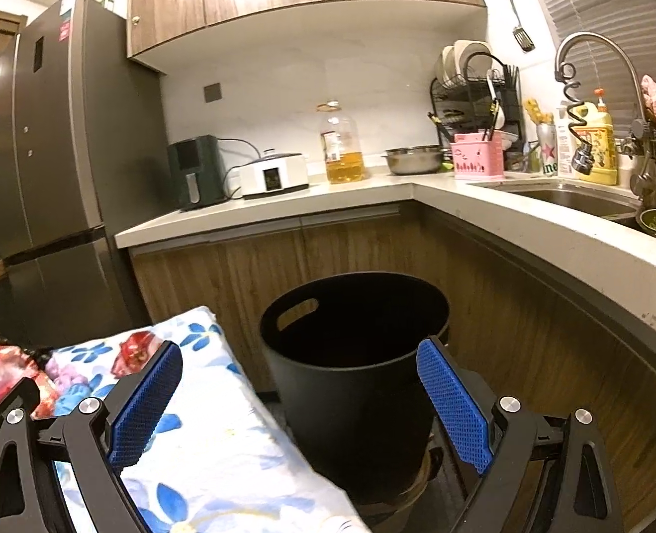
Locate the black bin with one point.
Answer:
(353, 367)

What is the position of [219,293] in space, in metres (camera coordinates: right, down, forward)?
(-0.351, 0.090, 0.941)

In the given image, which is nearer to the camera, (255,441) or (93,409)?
(93,409)

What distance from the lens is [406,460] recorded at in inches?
12.70

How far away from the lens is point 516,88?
0.863 m

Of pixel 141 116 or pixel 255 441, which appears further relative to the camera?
pixel 141 116

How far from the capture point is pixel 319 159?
133.7 cm

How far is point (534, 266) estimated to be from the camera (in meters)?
0.346

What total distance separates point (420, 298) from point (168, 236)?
0.789 metres

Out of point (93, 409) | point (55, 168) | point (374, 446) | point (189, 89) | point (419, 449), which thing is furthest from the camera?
point (189, 89)

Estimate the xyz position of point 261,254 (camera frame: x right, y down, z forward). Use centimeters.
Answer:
(-20.1, -3.7, 90.3)

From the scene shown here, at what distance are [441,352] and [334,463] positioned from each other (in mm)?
290

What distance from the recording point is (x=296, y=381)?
0.268 meters

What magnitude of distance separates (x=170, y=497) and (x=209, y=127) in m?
1.459

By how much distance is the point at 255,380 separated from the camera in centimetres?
106.0

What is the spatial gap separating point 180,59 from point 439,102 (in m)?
1.243

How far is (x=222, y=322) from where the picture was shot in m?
0.975

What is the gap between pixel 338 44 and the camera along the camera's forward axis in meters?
1.158
